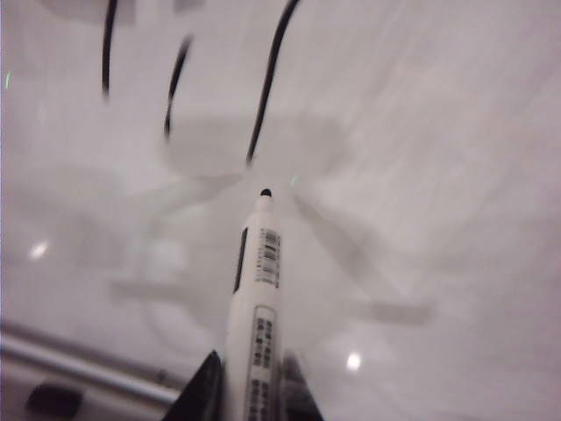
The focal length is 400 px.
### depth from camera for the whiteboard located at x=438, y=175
16.6 centimeters.

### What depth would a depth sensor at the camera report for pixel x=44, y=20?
15.6 centimeters.

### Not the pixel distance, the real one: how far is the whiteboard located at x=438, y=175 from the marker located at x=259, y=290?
9.6 centimeters.

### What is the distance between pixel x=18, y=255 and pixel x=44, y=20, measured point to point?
14.8 centimeters.

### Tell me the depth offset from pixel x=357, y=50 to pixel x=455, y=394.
10.7 centimeters.

